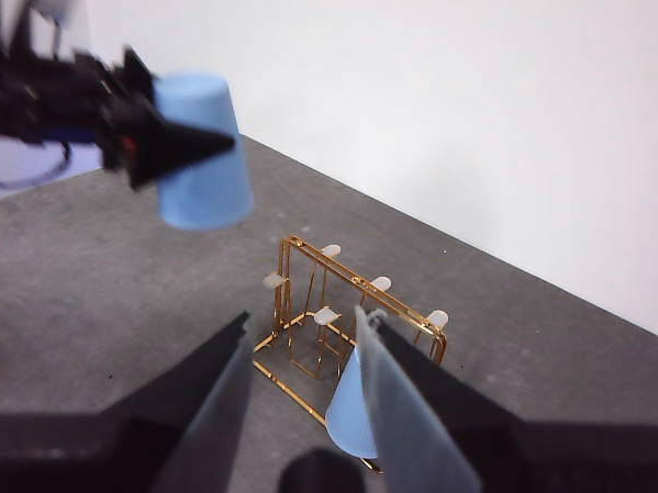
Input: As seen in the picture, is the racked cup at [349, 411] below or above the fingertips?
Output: below
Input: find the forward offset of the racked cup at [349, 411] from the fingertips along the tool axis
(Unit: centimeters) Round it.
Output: 29 centimeters
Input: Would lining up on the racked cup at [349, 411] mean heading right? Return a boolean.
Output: true
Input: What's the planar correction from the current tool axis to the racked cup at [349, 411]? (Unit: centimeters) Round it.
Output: 3 centimeters to the right, then 28 centimeters down
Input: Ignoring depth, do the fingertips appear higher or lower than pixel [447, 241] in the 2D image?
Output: lower
